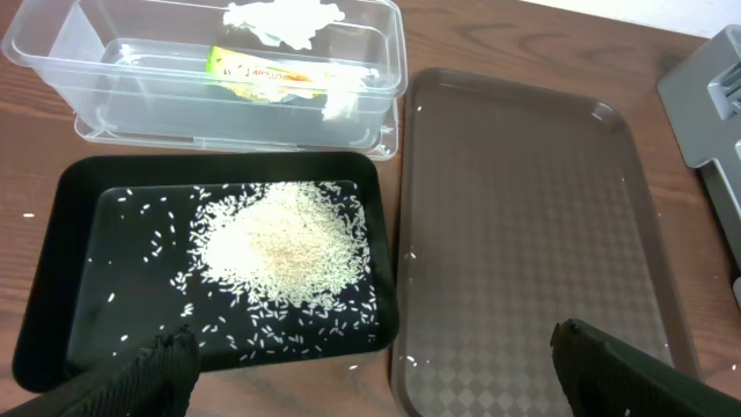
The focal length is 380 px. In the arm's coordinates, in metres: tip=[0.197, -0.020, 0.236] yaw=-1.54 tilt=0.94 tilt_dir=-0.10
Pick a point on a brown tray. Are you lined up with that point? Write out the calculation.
Brown tray: pixel (530, 247)
Spot straight below the gripper: (317, 383)
Error right in the image ≈ 0.214 m
Error up in the image ≈ 0.134 m
Image right, in the arm's axes = (cos(yaw), sin(yaw)) = (cos(-1.54), sin(-1.54)) = (0.031, -1.000)
Image up, in the arm's axes = (-sin(yaw), cos(yaw)) = (1.000, 0.031)
Move = error right * image right + error up * image up = 0.214 * (0.031, -1.000) + 0.134 * (1.000, 0.031) = (0.141, -0.210) m
Goal = tip + move = (0.197, -0.020) + (0.141, -0.210) = (0.338, -0.230) m
Distance to move = sqrt(0.141^2 + (-0.210)^2) = 0.253 m
Lined up (within 0.02 m)? 0.253 >= 0.02, so no
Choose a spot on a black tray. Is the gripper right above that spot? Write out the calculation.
Black tray: pixel (94, 266)
Spot straight below the gripper: (317, 383)
Error right in the image ≈ -0.195 m
Error up in the image ≈ 0.085 m
Image right, in the arm's axes = (cos(yaw), sin(yaw)) = (cos(-1.54), sin(-1.54)) = (0.031, -1.000)
Image up, in the arm's axes = (-sin(yaw), cos(yaw)) = (1.000, 0.031)
Move = error right * image right + error up * image up = -0.195 * (0.031, -1.000) + 0.085 * (1.000, 0.031) = (0.079, 0.198) m
Goal = tip + move = (0.197, -0.020) + (0.079, 0.198) = (0.276, 0.178) m
Distance to move = sqrt(0.079^2 + 0.198^2) = 0.213 m
Lined up (within 0.02 m)? 0.213 >= 0.02, so no
